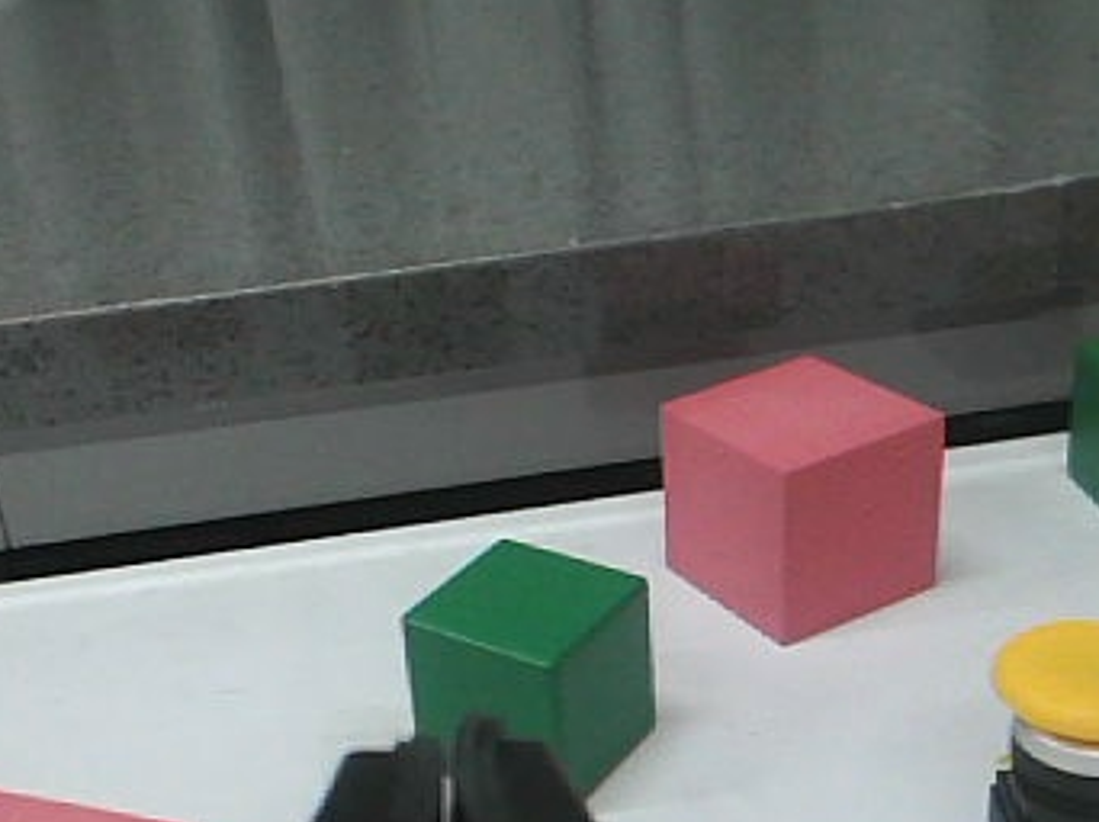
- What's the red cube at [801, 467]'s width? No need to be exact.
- About 8 cm
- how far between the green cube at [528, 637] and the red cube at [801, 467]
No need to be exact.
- About 10 cm
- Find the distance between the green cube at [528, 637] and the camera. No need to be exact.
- About 40 cm
